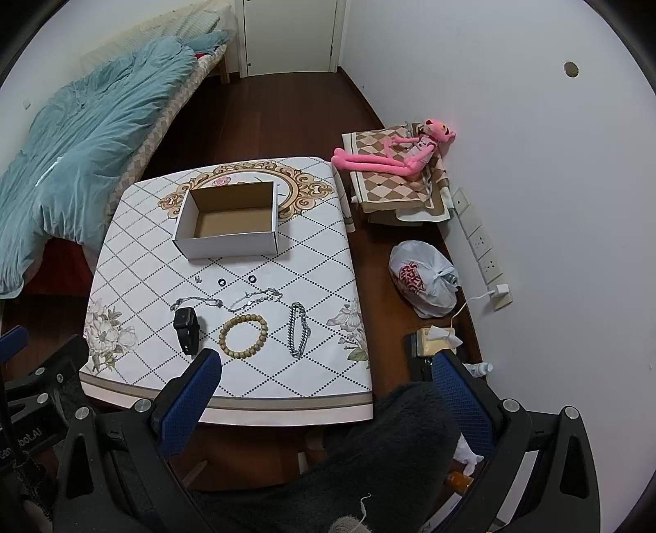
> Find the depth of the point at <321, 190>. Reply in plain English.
About 20.5 in from the camera.
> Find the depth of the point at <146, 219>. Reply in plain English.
About 18.2 in from the camera.
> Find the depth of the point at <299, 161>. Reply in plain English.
About 22.1 in from the camera.
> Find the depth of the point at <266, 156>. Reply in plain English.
About 47.7 in from the camera.
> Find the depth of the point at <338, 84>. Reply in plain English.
About 67.6 in from the camera.
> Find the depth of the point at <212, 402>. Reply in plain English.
About 13.0 in from the camera.
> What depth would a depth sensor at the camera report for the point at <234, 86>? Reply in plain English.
Depth: 64.7 in.
